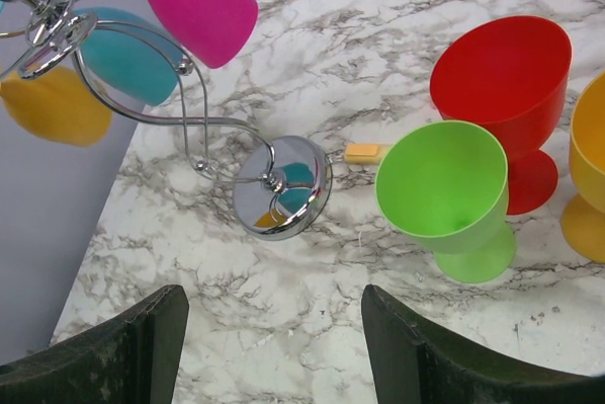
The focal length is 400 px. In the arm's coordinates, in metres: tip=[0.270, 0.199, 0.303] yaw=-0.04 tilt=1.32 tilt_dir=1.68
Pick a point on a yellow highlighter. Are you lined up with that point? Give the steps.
Yellow highlighter: pixel (361, 154)
Spot straight below the gripper: (437, 367)
Offset right in the image ≈ -0.043 m
Offset up in the image ≈ 0.243 m
Image right, in the arm's axes = (cos(yaw), sin(yaw)) = (cos(-0.04), sin(-0.04)) = (0.999, -0.040)
Image up, in the arm's axes = (-sin(yaw), cos(yaw)) = (0.040, 0.999)
Move = offset right × image right + offset up × image up = -0.043 × (0.999, -0.040) + 0.243 × (0.040, 0.999) = (-0.033, 0.244) m
Goal = tip + move = (0.270, 0.199) + (-0.033, 0.244) = (0.237, 0.443) m
Length of the move = √((-0.033)² + 0.244²) = 0.246 m
Lined up (within 0.02 m)? 0.246 ≥ 0.02, so no
